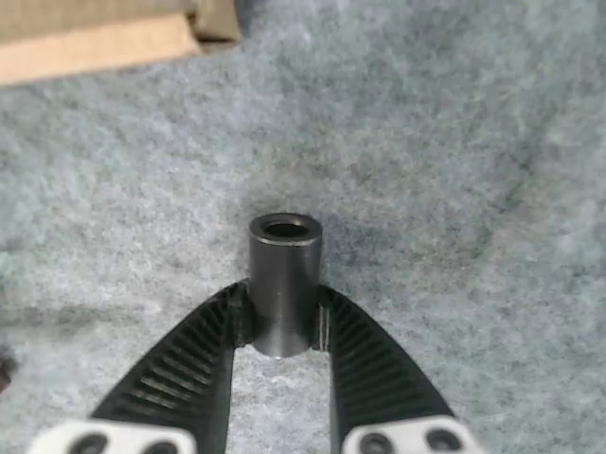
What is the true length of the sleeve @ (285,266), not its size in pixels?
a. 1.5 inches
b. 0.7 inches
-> a
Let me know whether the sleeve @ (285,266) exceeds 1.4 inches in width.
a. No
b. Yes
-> a
